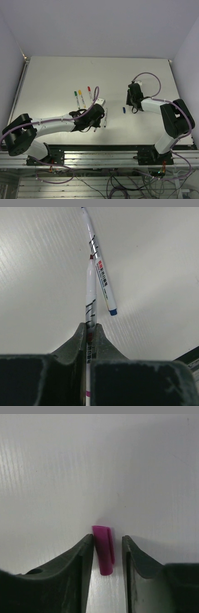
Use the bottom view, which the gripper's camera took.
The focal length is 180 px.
- true width of the purple cap at pixel [103, 552] (inches): 0.6
- approx. length of the purple cap at pixel [103, 552] (inches): 1.6
